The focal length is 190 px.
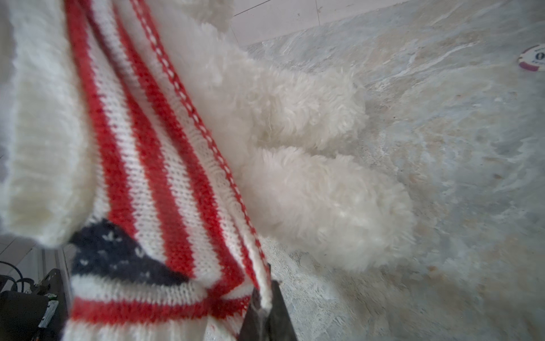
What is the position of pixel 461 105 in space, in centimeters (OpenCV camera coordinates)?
(21.3, -7.8, 20.5)

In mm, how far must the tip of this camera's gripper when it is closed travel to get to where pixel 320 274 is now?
104

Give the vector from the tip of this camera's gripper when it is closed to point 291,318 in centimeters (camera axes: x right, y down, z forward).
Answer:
(2.7, 6.1, 7.5)

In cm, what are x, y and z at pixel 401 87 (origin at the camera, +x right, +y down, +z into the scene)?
(18.4, -11.9, 25.3)

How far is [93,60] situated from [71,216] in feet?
0.14

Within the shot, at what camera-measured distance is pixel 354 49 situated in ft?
1.14

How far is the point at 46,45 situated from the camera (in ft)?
0.17

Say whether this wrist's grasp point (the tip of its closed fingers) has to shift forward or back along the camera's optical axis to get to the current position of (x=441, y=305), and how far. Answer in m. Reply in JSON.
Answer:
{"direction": "forward", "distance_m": 0.041}

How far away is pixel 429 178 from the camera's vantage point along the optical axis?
181mm

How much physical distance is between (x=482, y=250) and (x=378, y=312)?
0.284 feet

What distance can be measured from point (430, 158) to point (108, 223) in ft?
0.84

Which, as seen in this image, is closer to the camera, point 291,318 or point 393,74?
point 291,318

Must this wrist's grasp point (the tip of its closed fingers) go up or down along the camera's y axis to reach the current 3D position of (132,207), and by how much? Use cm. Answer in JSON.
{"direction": "up", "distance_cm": 4.3}

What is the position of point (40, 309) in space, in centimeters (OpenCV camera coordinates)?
(-34.5, 18.1, 29.5)

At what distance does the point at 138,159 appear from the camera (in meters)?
0.06

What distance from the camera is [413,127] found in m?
0.22

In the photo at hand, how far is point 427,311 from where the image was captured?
0.448ft

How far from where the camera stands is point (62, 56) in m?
0.05

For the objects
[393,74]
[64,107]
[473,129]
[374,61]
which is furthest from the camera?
[374,61]

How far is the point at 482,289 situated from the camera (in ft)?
0.43

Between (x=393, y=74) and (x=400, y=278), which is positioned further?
(x=393, y=74)

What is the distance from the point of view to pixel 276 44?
0.52 meters

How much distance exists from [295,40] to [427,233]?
49.2 centimetres

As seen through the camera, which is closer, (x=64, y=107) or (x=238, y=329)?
(x=64, y=107)

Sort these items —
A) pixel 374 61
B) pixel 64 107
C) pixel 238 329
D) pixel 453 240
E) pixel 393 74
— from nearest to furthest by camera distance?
1. pixel 64 107
2. pixel 238 329
3. pixel 453 240
4. pixel 393 74
5. pixel 374 61

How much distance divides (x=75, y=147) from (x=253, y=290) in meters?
0.08

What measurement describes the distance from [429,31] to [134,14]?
40.1cm
